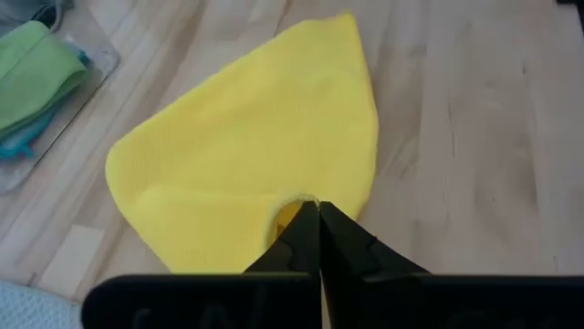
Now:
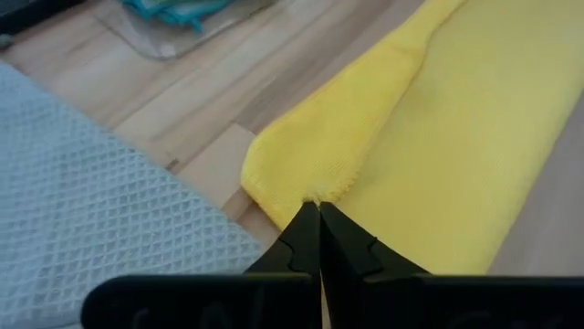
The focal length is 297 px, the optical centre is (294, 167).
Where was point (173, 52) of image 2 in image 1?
[16, 181]
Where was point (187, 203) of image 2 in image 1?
[41, 306]
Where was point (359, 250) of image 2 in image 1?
on the gripper
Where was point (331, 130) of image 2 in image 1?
[136, 205]
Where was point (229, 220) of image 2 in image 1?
[74, 306]
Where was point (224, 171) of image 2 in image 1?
[71, 267]
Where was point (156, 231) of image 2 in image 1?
out of view
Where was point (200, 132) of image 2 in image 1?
[49, 242]
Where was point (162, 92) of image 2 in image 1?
[14, 221]
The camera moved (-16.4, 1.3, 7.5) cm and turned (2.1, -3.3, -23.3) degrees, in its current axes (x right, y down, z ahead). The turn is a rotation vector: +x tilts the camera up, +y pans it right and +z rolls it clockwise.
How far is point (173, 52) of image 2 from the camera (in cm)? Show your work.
Match in image 1: (16, 181)
Lens distortion: small
With the camera's turn undone = (16, 181) rotated by (-2.1, 3.3, 23.3) degrees = (61, 89)
Shift in x = 61 - 173 = -112 px
Pixels from centre = 61 - 294 = -233 px
Depth = (focal length · move right - pixels from centre · move ahead) / shift = (297 · (-16.4) - (-233) · 7.5) / (-112) = (-4870.8 - (-1747.5)) / (-112) = -3123.3 / (-112) = 27.9 cm
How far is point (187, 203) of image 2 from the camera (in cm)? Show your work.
Match in image 1: (41, 306)
Lens distortion: small
With the camera's turn undone = (41, 306) rotated by (-2.1, 3.3, 23.3) degrees = (32, 207)
Shift in x = 32 - 187 = -155 px
Pixels from centre = 32 - 294 = -262 px
Depth = (focal length · move right - pixels from centre · move ahead) / shift = (297 · (-16.4) - (-262) · 7.5) / (-155) = (-4870.8 - (-1965)) / (-155) = -2905.8 / (-155) = 18.7 cm
